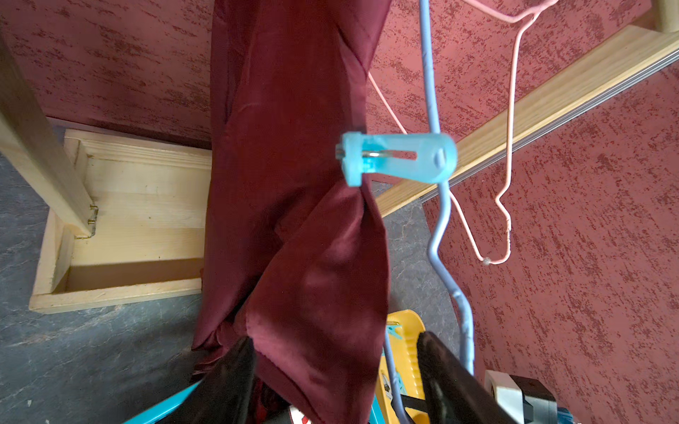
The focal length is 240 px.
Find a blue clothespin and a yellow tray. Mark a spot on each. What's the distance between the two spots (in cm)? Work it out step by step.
Blue clothespin: pixel (364, 152), depth ≈ 10.1 cm
Yellow tray: pixel (404, 321), depth ≈ 58.3 cm
Gap in the image plane ≈ 31.8 cm
Depth gap = 58.3 - 10.1 = 48.2 cm
Total distance = √(gap in the image plane² + depth gap²) = √(31.8² + 48.2²) = 57.7 cm
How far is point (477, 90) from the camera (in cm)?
48.6
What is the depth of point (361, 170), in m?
0.104
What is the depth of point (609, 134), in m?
0.532
